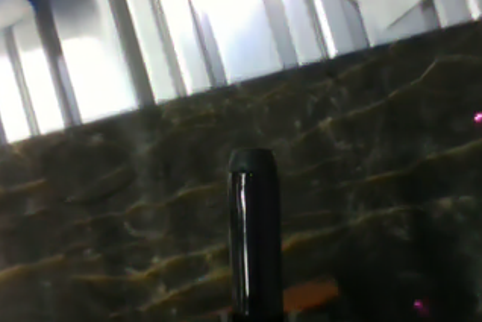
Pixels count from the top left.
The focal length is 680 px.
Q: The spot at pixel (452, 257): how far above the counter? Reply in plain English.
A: Measured up from the counter, the spot at pixel (452, 257) is at 0 mm.
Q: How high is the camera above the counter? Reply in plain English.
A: The lens's height over the counter is 357 mm.
